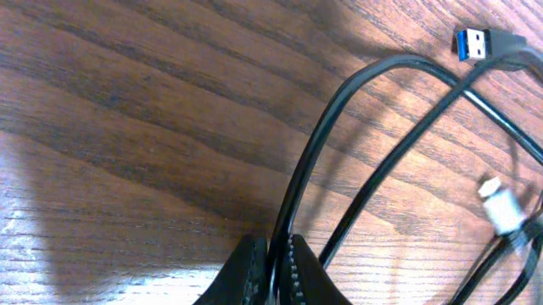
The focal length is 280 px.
How far back from the lens is the spot at x=141, y=198? Measure in centimeters. Round it. Reply in plain English.
8 centimeters, roughly.

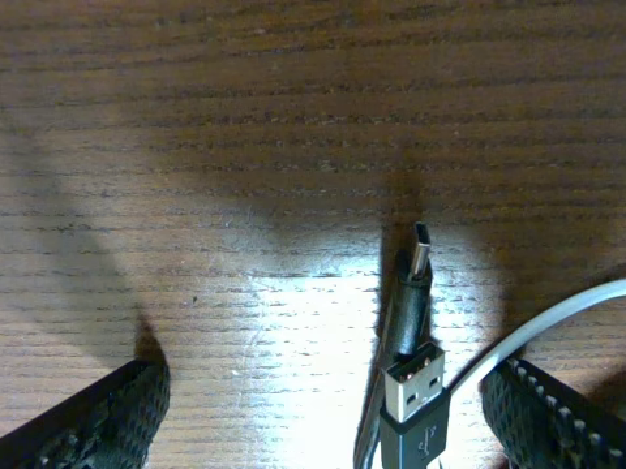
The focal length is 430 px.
How far back from the lens is the spot at x=354, y=439? Measure in centimeters. Round it. Reply in plain English.
11 centimeters, roughly.

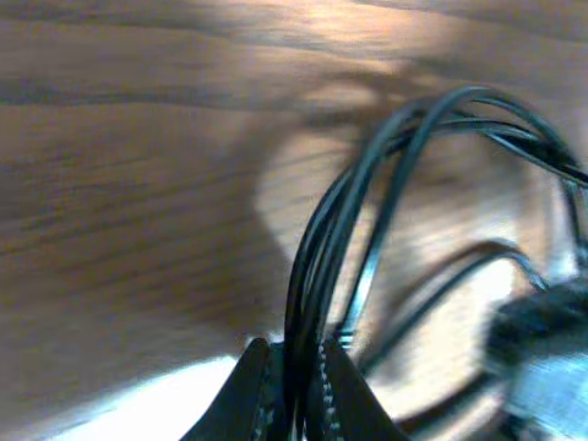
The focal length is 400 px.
How far back from the lens is the spot at x=227, y=199? Measure in centimeters. Round it. Reply in plain English.
9 centimeters, roughly.

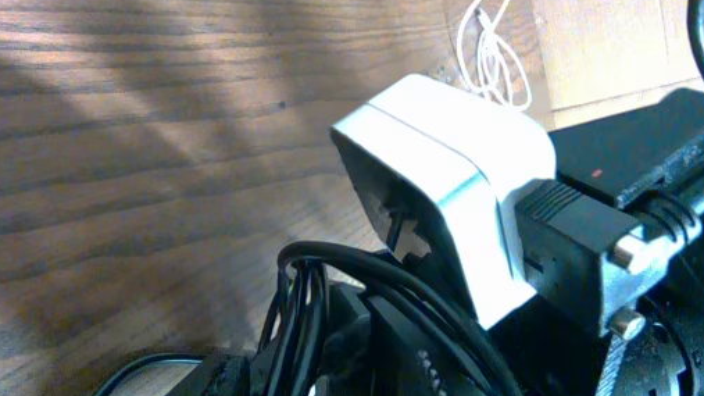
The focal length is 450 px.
How far back from the lens is the black plug at x=575, y=239? Measure in centimeters. Round it. Reply in plain English.
8 centimeters, roughly.

